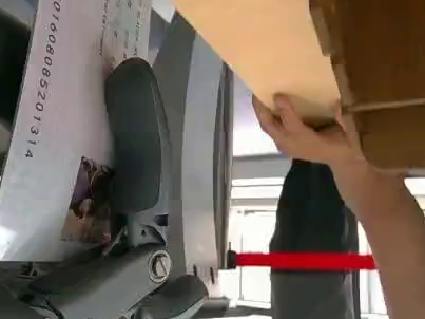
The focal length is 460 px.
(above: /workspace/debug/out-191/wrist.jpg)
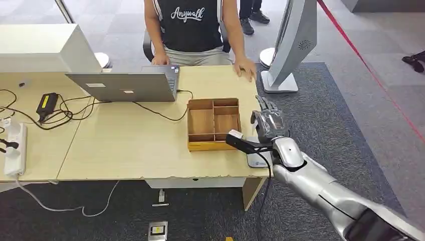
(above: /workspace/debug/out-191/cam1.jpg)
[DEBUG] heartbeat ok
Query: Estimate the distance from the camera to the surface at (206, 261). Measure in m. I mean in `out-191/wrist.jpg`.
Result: About 1.30 m.
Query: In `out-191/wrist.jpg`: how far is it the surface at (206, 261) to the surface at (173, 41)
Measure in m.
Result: About 0.68 m.
